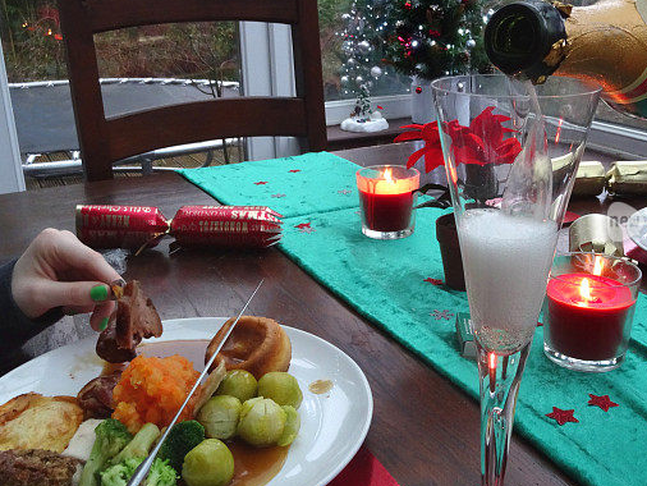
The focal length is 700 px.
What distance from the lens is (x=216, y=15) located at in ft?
5.25

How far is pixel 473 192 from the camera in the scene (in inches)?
19.6

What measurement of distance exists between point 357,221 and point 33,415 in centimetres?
63

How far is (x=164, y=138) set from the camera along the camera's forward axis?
5.27 feet

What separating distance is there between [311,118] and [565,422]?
1.23 m

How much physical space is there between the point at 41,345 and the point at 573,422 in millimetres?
593

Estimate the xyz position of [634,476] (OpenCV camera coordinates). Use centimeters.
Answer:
(24, 18, 53)

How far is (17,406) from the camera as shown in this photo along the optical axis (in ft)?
2.02

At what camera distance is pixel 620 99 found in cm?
65

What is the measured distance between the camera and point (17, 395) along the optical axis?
67cm

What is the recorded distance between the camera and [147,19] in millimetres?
1549

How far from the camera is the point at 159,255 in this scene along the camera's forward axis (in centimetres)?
104

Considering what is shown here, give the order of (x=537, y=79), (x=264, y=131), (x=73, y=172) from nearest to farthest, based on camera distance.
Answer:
1. (x=537, y=79)
2. (x=264, y=131)
3. (x=73, y=172)

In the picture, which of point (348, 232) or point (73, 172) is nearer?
point (348, 232)

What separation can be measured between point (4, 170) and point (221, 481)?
7.30ft

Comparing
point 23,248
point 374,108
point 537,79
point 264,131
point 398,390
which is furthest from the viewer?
point 374,108

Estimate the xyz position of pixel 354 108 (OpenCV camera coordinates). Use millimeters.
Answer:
(139, -590, 3052)

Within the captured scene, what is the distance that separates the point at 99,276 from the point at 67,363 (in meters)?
0.13

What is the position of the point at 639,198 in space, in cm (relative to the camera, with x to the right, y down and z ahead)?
(54, -8, 116)

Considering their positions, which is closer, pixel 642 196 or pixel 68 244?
pixel 68 244

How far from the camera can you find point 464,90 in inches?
21.1

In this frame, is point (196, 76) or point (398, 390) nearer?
point (398, 390)

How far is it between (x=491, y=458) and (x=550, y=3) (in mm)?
343
